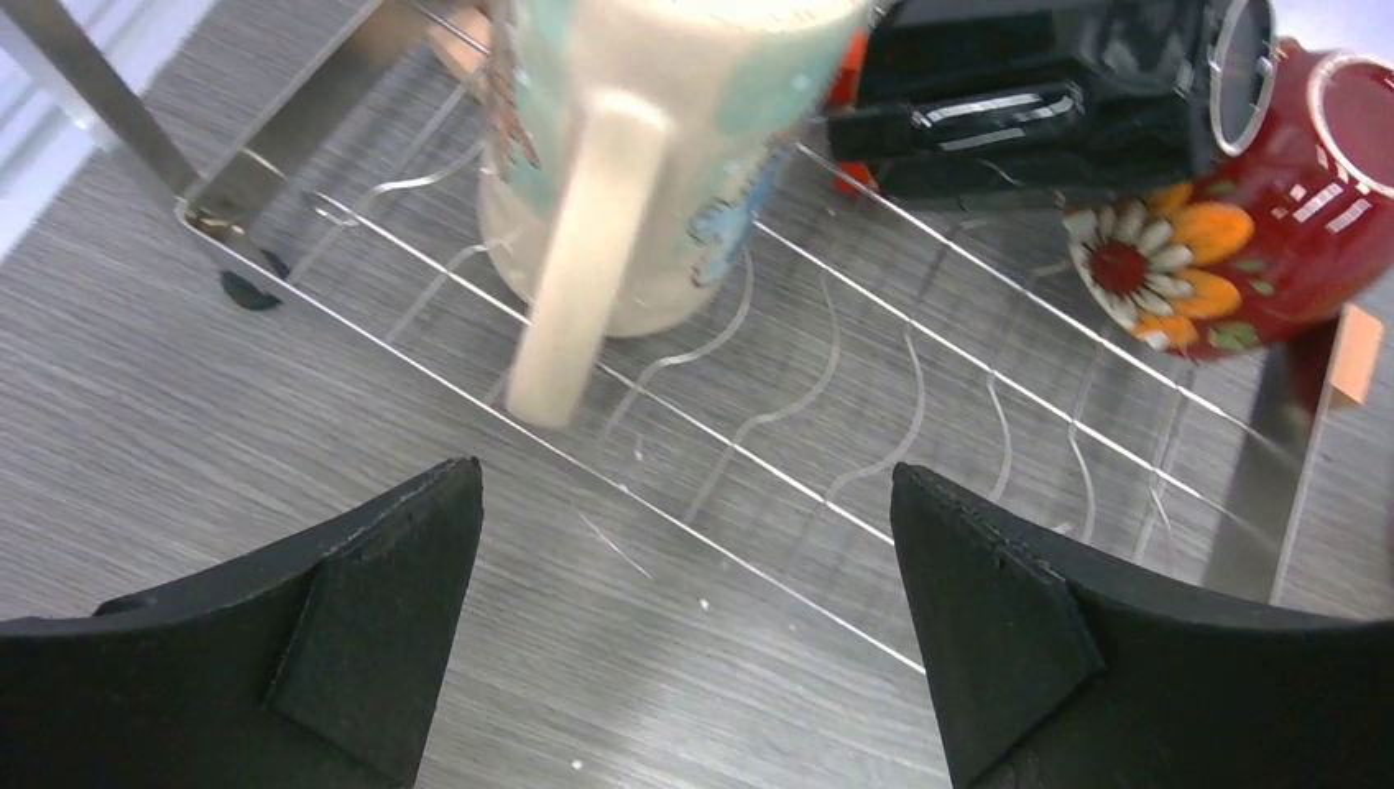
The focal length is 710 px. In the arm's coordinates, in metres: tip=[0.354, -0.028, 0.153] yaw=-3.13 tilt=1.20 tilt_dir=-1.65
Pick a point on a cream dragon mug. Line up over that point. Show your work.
Cream dragon mug: pixel (660, 150)
Spot straight below the gripper: (613, 551)
Offset right in the picture ≈ -0.010 m (as if seen from straight overhead; perspective puts the point's pixel right of the landing spot)
Offset up in the picture ≈ 0.065 m
Picture right, in the arm's axes = (cos(yaw), sin(yaw)) = (cos(-3.13), sin(-3.13)) = (-1.000, -0.012)
Picture up, in the arm's axes = (-sin(yaw), cos(yaw)) = (0.012, -1.000)
Move = offset right × picture right + offset up × picture up = -0.010 × (-1.000, -0.012) + 0.065 × (0.012, -1.000) = (0.011, -0.065) m
New position = tip + move = (0.354, -0.028) + (0.011, -0.065) = (0.365, -0.093) m
Length of the move = √(0.011² + (-0.065)²) = 0.066 m
Lined up already (within 0.02 m)? 0.066 ≥ 0.02, so no
